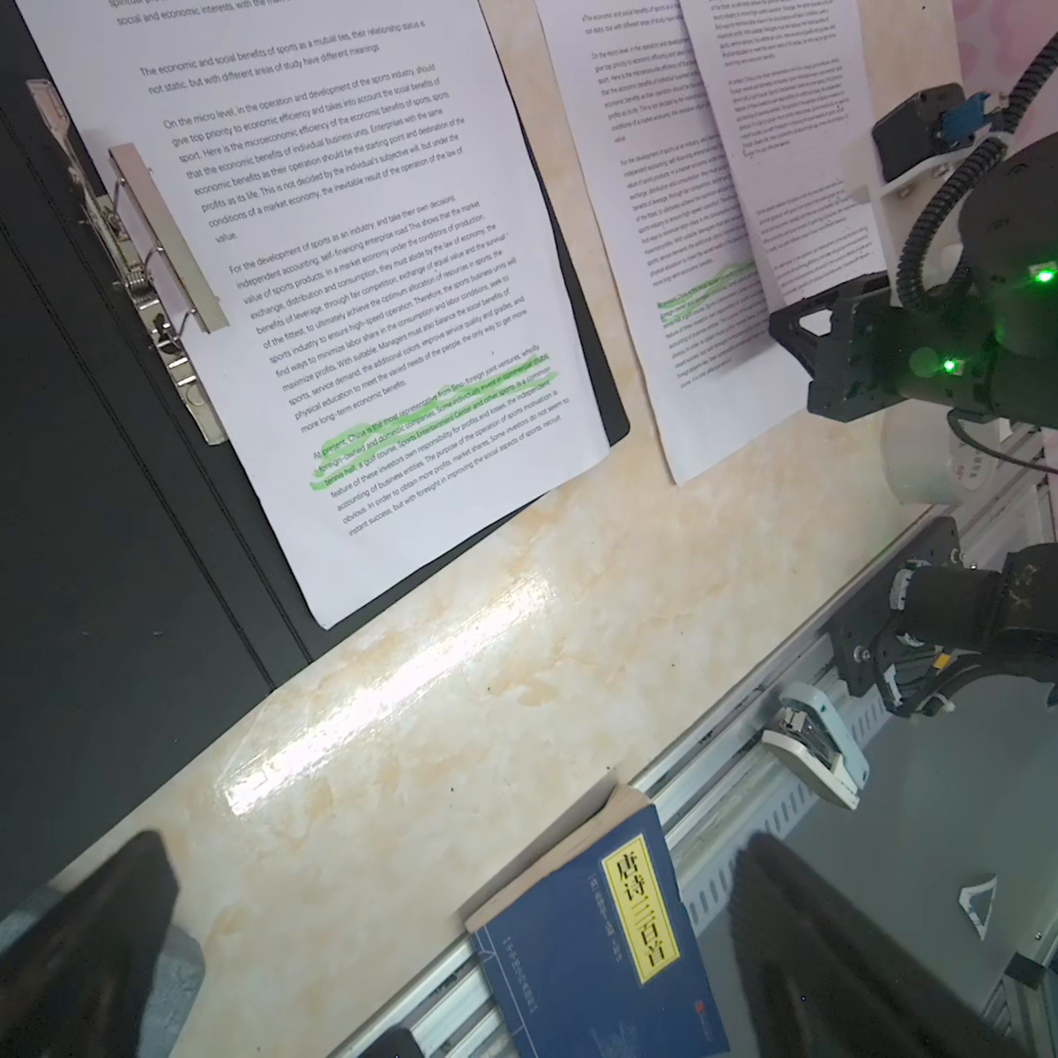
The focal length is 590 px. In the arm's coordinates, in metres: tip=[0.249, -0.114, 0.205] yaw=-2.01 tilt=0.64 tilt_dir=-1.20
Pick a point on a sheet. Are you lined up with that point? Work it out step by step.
Sheet: pixel (321, 126)
Where the gripper would land if lowered vertically: (245, 641)
Offset right in the image ~ 0.035 m
Offset up in the image ~ 0.224 m
Image right, in the arm's axes = (cos(yaw), sin(yaw)) = (cos(-2.01), sin(-2.01)) = (-0.425, -0.905)
Image up, in the arm's axes = (-sin(yaw), cos(yaw)) = (0.905, -0.425)
Move = offset right * image right + offset up * image up = 0.035 * (-0.425, -0.905) + 0.224 * (0.905, -0.425) = (0.188, -0.127) m
New position = tip + move = (0.249, -0.114) + (0.188, -0.127) = (0.437, -0.241) m
Distance to move = sqrt(0.188**2 + (-0.127)**2) = 0.227 m
Lined up (within 0.02 m)? 0.227 >= 0.02, so no
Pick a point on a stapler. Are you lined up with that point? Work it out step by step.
Stapler: pixel (808, 736)
Where the gripper would land if lowered vertically: (245, 641)
Offset right in the image ~ 0.386 m
Offset up in the image ~ -0.098 m
Image right, in the arm's axes = (cos(yaw), sin(yaw)) = (cos(-2.01), sin(-2.01)) = (-0.425, -0.905)
Image up, in the arm's axes = (-sin(yaw), cos(yaw)) = (0.905, -0.425)
Move = offset right * image right + offset up * image up = 0.386 * (-0.425, -0.905) + (-0.098) * (0.905, -0.425) = (-0.253, -0.308) m
New position = tip + move = (0.249, -0.114) + (-0.253, -0.308) = (-0.004, -0.422) m
Distance to move = sqrt((-0.253)**2 + (-0.308)**2) = 0.399 m
Lined up (within 0.02 m)? 0.399 >= 0.02, so no
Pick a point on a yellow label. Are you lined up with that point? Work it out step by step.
Yellow label: pixel (632, 875)
Where the gripper would land if lowered vertically: (245, 641)
Offset right in the image ~ 0.219 m
Offset up in the image ~ -0.150 m
Image right, in the arm's axes = (cos(yaw), sin(yaw)) = (cos(-2.01), sin(-2.01)) = (-0.425, -0.905)
Image up, in the arm's axes = (-sin(yaw), cos(yaw)) = (0.905, -0.425)
Move = offset right * image right + offset up * image up = 0.219 * (-0.425, -0.905) + (-0.150) * (0.905, -0.425) = (-0.229, -0.134) m
New position = tip + move = (0.249, -0.114) + (-0.229, -0.134) = (0.020, -0.248) m
Distance to move = sqrt((-0.229)**2 + (-0.134)**2) = 0.265 m
Lined up (within 0.02 m)? 0.265 >= 0.02, so no
